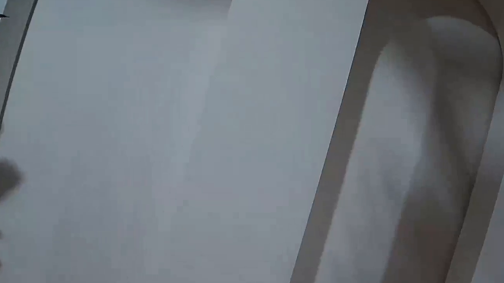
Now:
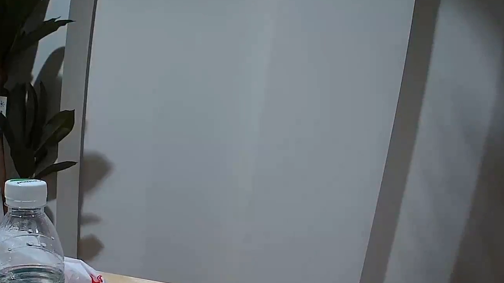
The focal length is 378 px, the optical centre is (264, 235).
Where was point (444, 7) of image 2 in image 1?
[380, 65]
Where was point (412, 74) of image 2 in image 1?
[343, 125]
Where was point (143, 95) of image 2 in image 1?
[68, 106]
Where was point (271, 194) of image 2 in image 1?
[194, 226]
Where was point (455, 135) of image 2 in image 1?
[378, 187]
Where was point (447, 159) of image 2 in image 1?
[370, 210]
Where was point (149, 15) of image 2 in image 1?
[89, 26]
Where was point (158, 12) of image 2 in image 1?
[98, 25]
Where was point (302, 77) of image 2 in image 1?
[238, 111]
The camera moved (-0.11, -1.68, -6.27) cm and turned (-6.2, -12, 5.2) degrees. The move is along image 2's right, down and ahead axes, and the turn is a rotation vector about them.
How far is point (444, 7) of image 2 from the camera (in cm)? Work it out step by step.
Match in image 1: (380, 65)
Lens distortion: too large to triangulate
Depth ≈ 149.1 cm
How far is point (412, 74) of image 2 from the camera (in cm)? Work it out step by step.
Match in image 1: (343, 125)
Lens distortion: too large to triangulate
Depth ≈ 156.1 cm
